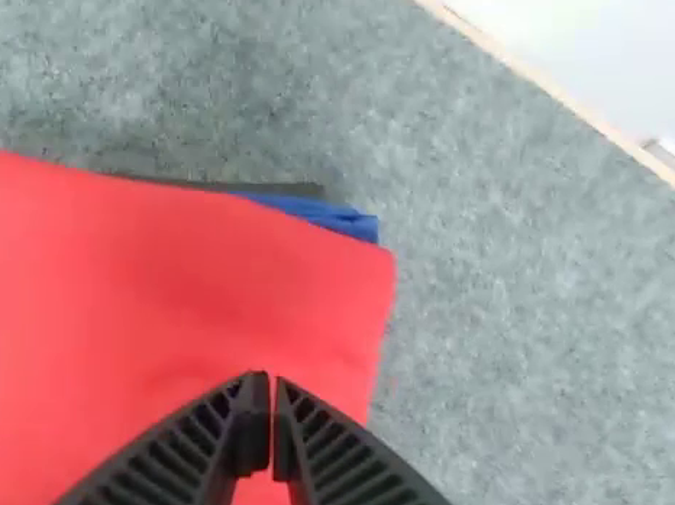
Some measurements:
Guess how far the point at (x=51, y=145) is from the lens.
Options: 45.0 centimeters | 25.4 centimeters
25.4 centimeters
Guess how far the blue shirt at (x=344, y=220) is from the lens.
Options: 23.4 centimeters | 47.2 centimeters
23.4 centimeters
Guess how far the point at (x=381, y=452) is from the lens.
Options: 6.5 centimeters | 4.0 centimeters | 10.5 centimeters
10.5 centimeters
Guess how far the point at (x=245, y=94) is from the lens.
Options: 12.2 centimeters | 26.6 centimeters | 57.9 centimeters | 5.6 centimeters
26.6 centimeters
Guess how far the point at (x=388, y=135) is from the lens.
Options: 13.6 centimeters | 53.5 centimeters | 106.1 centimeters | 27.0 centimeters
27.0 centimeters
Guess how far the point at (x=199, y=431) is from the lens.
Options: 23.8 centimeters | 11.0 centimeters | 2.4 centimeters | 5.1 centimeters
11.0 centimeters
